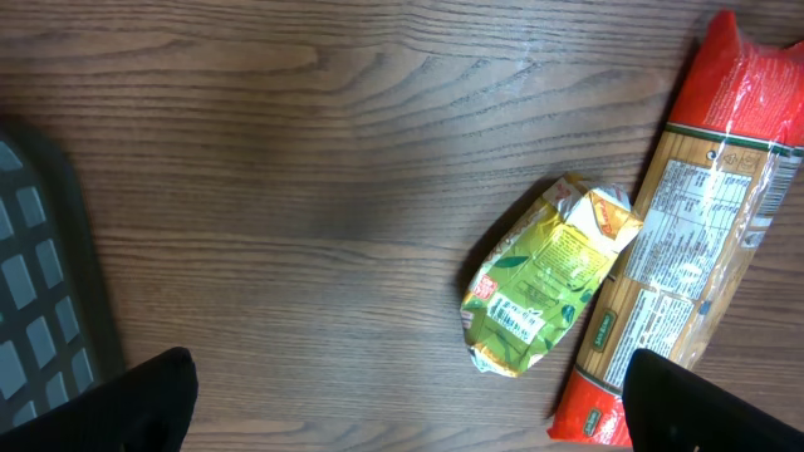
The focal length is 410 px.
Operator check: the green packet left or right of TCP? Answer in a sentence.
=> That's right.
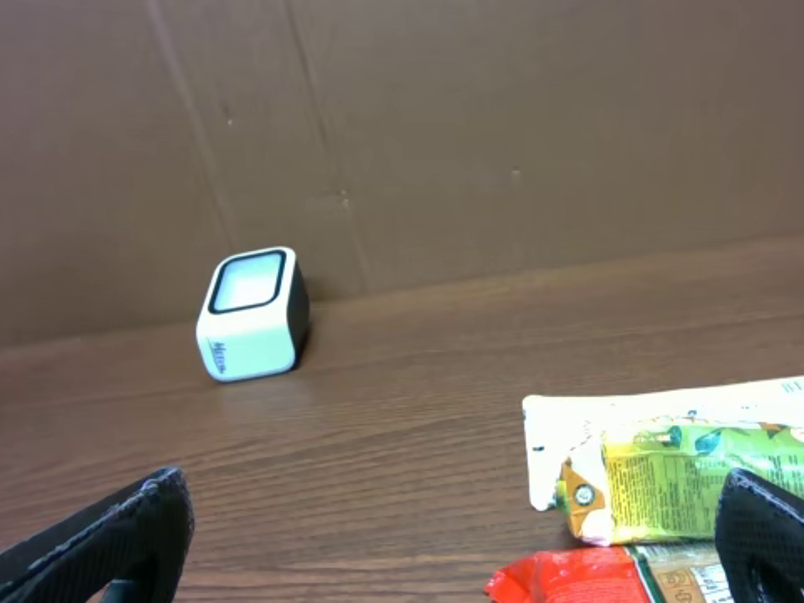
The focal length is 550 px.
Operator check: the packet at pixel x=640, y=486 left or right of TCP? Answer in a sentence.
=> That's right.
